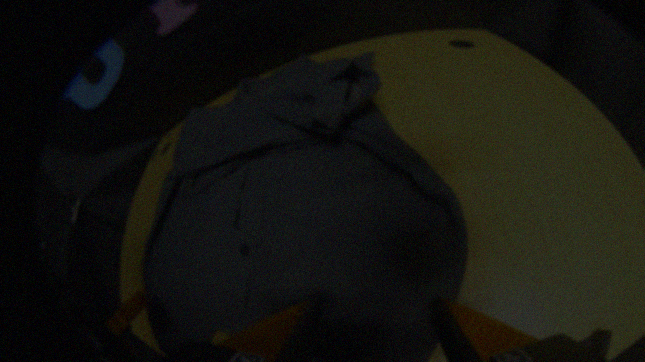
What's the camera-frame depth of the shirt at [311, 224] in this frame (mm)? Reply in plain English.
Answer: It's 217 millimetres away.
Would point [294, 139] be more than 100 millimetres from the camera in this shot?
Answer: Yep
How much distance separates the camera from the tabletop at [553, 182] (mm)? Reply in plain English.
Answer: Roughly 132 millimetres.
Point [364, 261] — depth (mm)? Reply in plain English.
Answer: Estimated at 173 millimetres.
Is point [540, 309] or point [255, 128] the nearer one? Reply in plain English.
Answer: The nearer one is point [540, 309].
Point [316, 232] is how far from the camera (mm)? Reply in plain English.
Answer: Roughly 210 millimetres from the viewpoint.
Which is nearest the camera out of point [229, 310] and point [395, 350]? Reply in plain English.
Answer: Should be point [395, 350].
